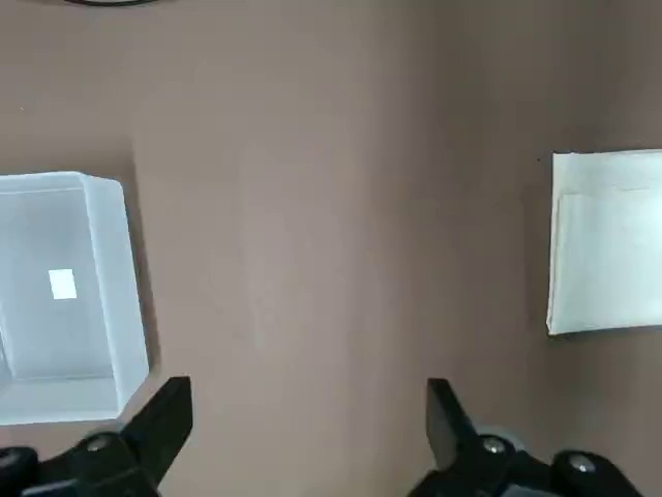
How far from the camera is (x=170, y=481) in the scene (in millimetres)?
651

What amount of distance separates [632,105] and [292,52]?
47.7 cm

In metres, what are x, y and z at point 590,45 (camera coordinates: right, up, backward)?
(0.350, 0.285, -0.541)

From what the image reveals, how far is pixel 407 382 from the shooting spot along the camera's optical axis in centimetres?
61.9

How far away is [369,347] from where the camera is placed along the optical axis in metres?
0.611

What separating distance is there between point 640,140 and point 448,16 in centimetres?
32.2

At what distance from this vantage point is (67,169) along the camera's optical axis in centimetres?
57.5

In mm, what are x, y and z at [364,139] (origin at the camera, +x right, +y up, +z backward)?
(45, 162, -564)

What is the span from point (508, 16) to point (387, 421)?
61.2 centimetres

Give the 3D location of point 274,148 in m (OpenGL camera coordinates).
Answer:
(-0.082, 0.149, -0.567)

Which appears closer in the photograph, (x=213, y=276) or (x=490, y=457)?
(x=490, y=457)

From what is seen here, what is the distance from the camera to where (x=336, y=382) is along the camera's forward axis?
0.621 meters

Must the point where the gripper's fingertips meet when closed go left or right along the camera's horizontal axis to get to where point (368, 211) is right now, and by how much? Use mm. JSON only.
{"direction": "right", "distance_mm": 60}

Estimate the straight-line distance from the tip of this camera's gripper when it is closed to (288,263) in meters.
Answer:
0.442

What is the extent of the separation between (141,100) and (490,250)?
54.3cm

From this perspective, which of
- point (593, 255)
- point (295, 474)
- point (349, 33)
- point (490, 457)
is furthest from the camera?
point (295, 474)

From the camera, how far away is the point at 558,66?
54.6cm

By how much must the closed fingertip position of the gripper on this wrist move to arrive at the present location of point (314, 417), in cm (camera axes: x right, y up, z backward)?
(-2.0, -20.7, -47.4)

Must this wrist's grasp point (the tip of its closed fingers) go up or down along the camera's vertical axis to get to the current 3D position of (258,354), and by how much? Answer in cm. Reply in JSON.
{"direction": "down", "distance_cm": 10.3}

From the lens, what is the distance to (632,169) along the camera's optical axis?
561 millimetres

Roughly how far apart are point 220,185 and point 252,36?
20.8 centimetres

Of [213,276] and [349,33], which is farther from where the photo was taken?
[213,276]

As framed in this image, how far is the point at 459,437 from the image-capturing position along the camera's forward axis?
0.105 meters

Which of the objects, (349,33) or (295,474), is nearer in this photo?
(349,33)

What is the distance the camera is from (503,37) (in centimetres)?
54.1

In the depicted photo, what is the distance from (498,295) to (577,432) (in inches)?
10.33

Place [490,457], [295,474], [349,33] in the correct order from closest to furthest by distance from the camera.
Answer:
[490,457] → [349,33] → [295,474]
